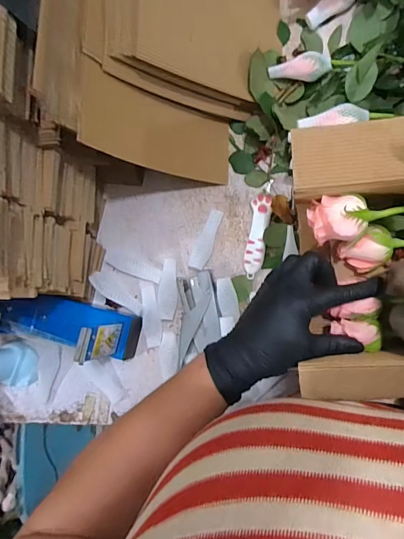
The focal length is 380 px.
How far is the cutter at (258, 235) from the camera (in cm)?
53.6
